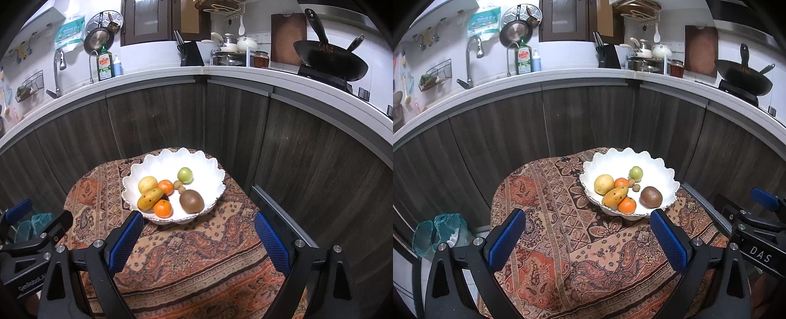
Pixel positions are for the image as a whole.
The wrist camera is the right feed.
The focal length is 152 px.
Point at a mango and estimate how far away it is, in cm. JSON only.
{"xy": [614, 195], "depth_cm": 34.5}
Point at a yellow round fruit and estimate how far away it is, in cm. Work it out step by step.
Position in the image: (603, 184)
Endpoints: (594, 191), (612, 177)
Apparent size = √((612 − 594)² + (191 − 177)²) = 23 px
Physical size ≈ 6.1 cm
Distance from the camera = focal length × physical size ÷ apparent size = 152 × 6.1 ÷ 23 = 40.3 cm
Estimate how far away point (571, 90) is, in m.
0.55
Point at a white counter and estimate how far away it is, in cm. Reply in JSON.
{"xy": [564, 76], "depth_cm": 48.6}
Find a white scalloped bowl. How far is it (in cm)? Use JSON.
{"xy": [653, 169], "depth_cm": 47.3}
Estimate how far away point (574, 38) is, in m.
0.83
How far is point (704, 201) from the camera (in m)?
0.45
